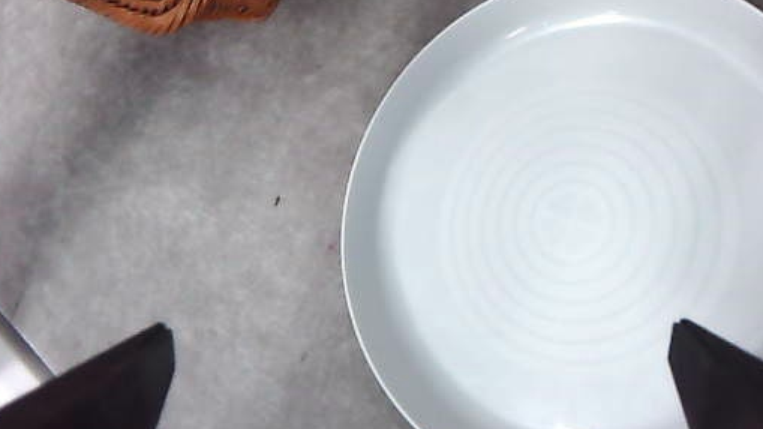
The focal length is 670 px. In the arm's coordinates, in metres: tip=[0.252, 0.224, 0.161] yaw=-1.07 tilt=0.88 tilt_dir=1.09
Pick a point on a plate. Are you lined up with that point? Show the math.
Plate: pixel (613, 156)
Where the gripper would land if lowered straight down: (636, 378)
Gap right in the picture ≈ 0.000 m
Gap up in the picture ≈ 0.077 m
Picture right, in the arm's axes = (cos(yaw), sin(yaw)) = (cos(-1.07), sin(-1.07)) = (0.480, -0.877)
Picture up, in the arm's axes = (-sin(yaw), cos(yaw)) = (0.877, 0.480)
Move = gap right × picture right + gap up × picture up = 0.000 × (0.480, -0.877) + 0.077 × (0.877, 0.480) = (0.068, 0.037) m
Target = tip + move = (0.252, 0.224) + (0.068, 0.037) = (0.320, 0.261) m
Distance to move = √(0.068² + 0.037²) = 0.077 m
Lined up (within 0.02 m)? 0.077 ≥ 0.02, so no
